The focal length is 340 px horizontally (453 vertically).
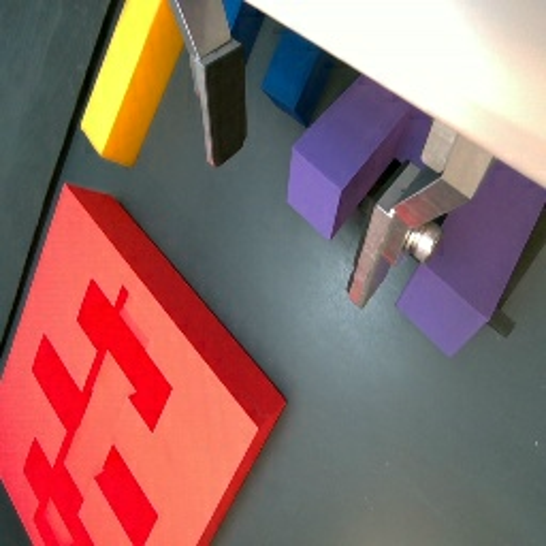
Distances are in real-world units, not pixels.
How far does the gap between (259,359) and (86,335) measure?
145 millimetres

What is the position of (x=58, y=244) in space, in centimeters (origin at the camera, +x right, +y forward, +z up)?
(-18.2, 29.1, 2.1)

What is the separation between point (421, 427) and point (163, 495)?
0.18m

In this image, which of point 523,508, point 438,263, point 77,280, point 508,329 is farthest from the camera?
point 77,280

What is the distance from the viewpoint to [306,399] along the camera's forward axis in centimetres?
25.4

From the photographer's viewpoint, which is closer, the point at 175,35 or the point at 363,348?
the point at 363,348

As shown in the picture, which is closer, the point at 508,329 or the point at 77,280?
the point at 508,329

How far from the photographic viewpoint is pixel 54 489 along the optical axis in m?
0.32

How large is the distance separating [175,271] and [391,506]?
217 millimetres

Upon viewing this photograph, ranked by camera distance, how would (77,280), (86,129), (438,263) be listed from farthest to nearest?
1. (86,129)
2. (77,280)
3. (438,263)

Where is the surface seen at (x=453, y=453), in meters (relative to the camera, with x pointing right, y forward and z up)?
(0.120, 0.213, -0.086)

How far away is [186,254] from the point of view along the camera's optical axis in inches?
11.80

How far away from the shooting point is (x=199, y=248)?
0.29 meters

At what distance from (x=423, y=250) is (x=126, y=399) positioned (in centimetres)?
22.5

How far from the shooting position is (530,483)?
7.74 inches

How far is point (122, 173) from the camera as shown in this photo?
333 mm

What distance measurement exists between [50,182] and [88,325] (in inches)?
6.40

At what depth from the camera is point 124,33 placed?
281mm

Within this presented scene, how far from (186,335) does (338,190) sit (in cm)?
13.6

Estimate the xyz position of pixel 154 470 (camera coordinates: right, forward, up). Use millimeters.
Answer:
(-82, 245, -108)

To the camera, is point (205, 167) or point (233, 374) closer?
point (233, 374)

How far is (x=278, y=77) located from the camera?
23.1 centimetres

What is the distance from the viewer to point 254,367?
0.852 ft
